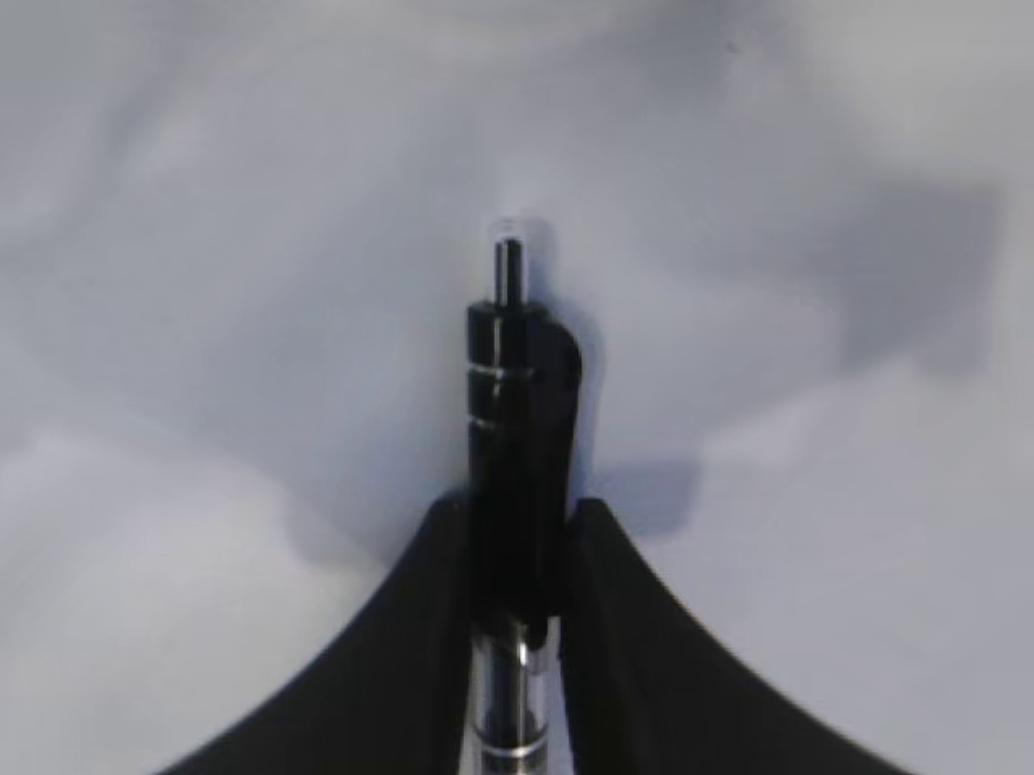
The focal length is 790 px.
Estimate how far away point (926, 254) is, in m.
0.12
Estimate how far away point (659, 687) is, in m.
0.07
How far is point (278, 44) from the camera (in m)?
0.10
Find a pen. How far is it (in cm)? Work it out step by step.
Location: (522, 356)
Opposite edges: (470, 505), (564, 505)
Span in pixels = 564 - 470 = 94 px
Actual span: about 1.3 cm
Distance = focal length * actual span / span in pixels = 790 * 1.3 / 94 = 10.9 cm
